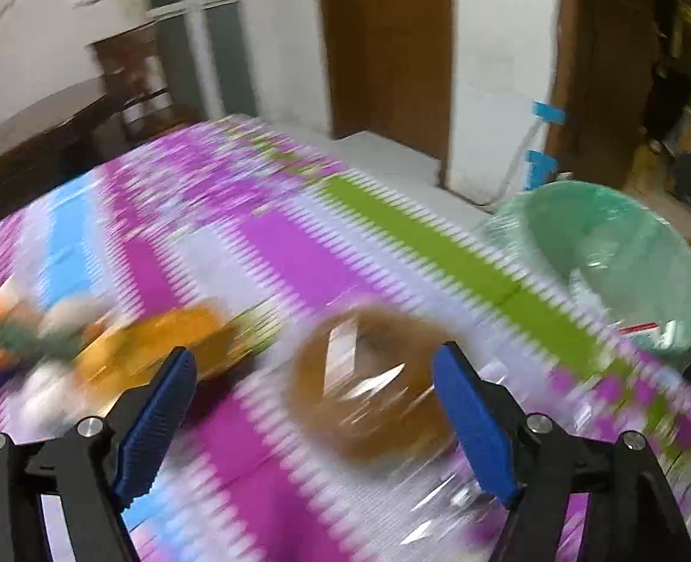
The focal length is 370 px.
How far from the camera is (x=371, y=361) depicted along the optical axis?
162 millimetres

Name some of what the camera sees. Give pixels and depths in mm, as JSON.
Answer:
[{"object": "striped purple-green tablecloth", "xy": [253, 245], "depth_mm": 290}, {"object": "orange wrapper", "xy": [157, 341], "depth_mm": 176}, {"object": "green-lined trash bin", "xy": [605, 252], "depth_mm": 381}]

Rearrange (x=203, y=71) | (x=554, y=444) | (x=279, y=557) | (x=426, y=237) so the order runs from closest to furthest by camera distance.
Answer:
(x=554, y=444) → (x=279, y=557) → (x=426, y=237) → (x=203, y=71)

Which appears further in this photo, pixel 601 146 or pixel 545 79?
pixel 601 146

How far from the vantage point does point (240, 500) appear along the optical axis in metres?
0.15

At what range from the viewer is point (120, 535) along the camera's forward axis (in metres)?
0.04

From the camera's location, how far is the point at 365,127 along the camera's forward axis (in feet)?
7.53

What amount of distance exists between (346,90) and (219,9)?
3.387ft

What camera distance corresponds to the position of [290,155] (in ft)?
1.34

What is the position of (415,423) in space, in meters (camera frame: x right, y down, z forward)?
(0.031, 0.061, 0.148)

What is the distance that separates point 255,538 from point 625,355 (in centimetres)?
23.8

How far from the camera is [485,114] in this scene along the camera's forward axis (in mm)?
1331

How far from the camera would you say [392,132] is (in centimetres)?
213.4

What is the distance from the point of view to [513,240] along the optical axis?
1.019ft

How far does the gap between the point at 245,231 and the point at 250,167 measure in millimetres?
129

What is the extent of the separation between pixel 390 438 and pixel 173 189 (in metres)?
0.36

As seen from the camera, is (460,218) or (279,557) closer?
(279,557)

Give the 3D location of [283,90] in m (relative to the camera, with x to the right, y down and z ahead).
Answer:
(-0.430, -1.380, 2.384)
